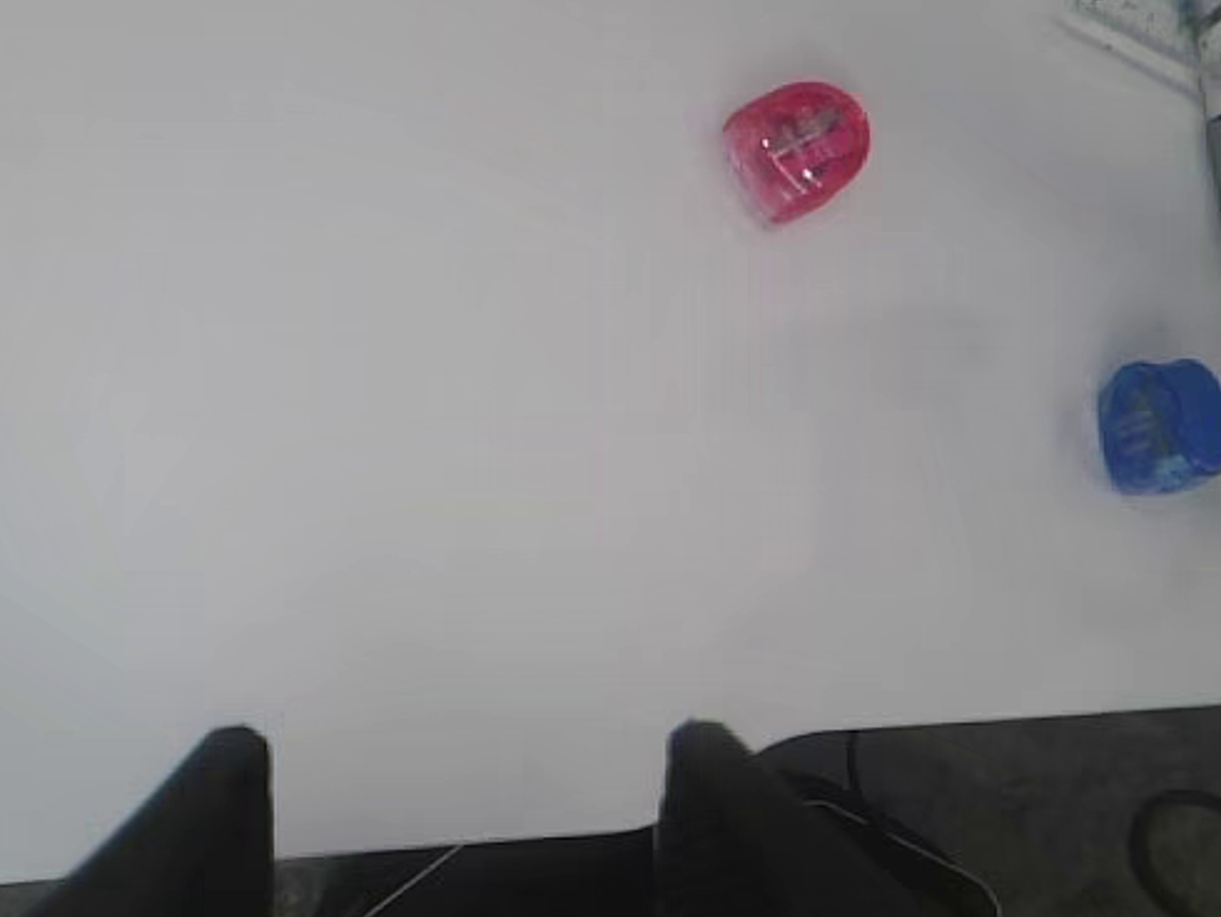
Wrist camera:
How wide does the pink pencil sharpener at (801, 143) measure?
=> about 1.6 inches
